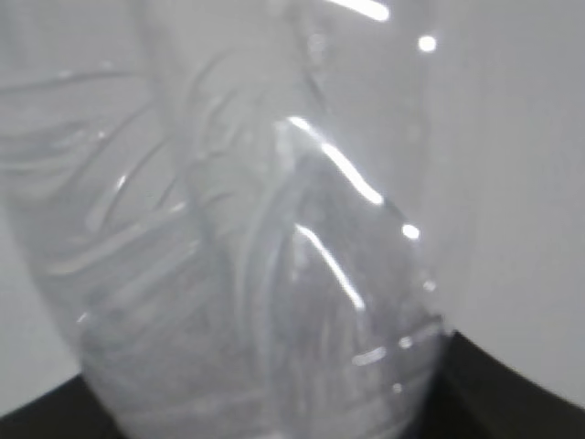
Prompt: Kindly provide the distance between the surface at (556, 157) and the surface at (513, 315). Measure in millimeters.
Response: 108mm.

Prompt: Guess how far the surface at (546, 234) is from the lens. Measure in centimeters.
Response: 29.1cm.

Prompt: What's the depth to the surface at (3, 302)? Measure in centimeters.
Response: 31.6cm.

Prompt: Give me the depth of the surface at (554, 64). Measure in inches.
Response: 12.3in.

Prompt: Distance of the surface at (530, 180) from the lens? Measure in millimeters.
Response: 301mm.

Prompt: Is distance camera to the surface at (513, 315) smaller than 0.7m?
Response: Yes.

